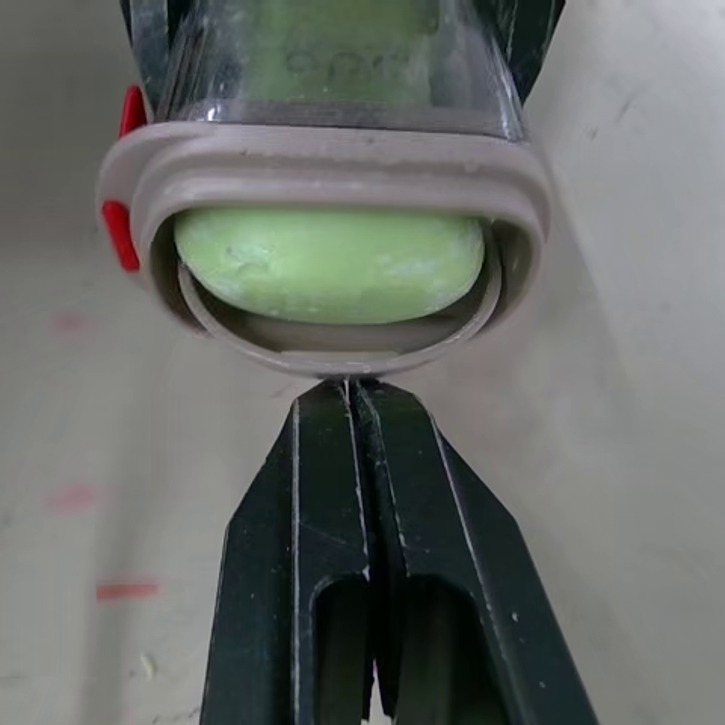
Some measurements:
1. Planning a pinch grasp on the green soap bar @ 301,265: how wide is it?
1.5 cm
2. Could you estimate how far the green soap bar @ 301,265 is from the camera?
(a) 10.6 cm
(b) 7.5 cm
(b)
